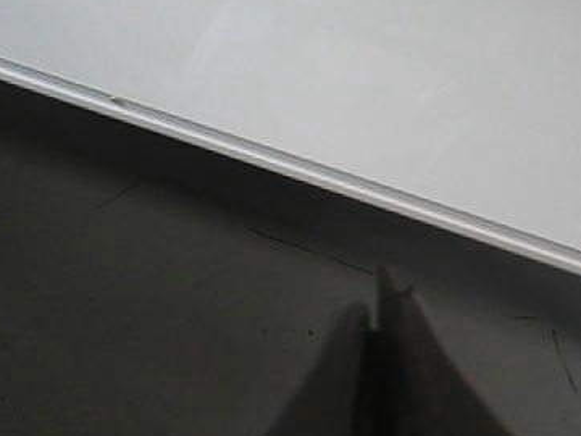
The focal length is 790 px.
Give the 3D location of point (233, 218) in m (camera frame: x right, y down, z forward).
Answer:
(-0.084, 0.000, 1.196)

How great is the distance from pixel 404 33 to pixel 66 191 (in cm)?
88.1

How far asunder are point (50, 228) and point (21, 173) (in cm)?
10.5

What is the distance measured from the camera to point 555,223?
476 mm

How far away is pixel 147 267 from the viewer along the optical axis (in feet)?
3.863

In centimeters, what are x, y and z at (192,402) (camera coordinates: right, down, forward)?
(-12.6, 24.2, 109.7)

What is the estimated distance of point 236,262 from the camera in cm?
117.2

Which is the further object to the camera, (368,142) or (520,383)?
(520,383)

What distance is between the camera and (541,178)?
0.463 m

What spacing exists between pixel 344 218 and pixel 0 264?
0.490m

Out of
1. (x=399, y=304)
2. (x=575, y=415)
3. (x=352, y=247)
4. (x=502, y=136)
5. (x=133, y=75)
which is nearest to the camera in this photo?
(x=399, y=304)

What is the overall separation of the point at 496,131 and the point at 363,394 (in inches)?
15.53

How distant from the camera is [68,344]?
1.139m

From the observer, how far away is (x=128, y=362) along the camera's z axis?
3.691ft

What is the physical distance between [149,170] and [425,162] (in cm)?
80.6

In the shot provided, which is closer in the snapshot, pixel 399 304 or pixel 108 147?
pixel 399 304

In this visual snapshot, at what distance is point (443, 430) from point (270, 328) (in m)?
1.061

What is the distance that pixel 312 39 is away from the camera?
0.472 m

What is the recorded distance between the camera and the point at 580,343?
1.093m

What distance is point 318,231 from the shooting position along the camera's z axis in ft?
3.867

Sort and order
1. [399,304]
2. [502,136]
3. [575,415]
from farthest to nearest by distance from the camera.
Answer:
[575,415] > [502,136] > [399,304]

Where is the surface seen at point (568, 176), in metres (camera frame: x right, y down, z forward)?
(0.165, -0.024, 0.456)

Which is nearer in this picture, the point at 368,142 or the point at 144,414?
the point at 368,142
